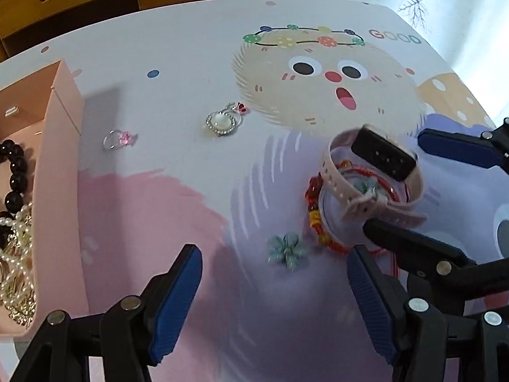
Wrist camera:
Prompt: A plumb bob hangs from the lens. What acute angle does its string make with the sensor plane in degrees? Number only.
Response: 63

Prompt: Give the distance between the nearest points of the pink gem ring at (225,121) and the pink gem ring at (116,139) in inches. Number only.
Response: 2.0

